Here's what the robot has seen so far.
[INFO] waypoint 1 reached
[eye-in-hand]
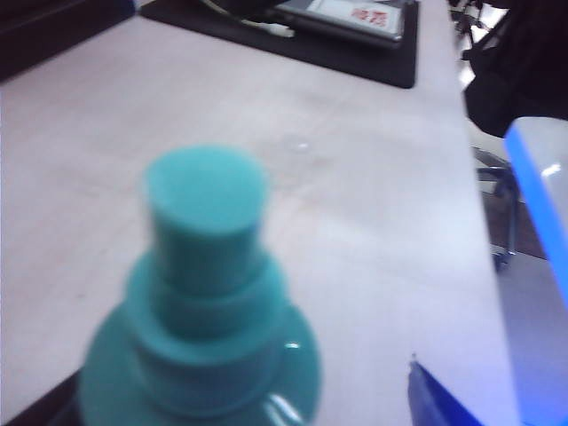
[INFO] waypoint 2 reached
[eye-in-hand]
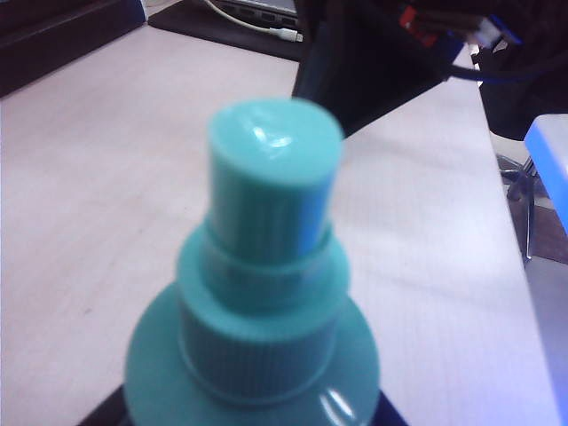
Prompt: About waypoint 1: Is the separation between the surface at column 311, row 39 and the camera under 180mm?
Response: No

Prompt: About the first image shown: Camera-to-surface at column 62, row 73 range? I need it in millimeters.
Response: 285mm

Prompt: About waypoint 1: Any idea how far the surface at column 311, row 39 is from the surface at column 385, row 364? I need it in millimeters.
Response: 326mm

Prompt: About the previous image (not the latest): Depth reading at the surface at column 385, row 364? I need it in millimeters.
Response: 160mm

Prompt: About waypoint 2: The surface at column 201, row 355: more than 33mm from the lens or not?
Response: Yes

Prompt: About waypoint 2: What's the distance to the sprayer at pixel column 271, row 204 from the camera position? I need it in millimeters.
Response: 57mm

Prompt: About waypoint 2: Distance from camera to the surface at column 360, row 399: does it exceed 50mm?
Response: Yes

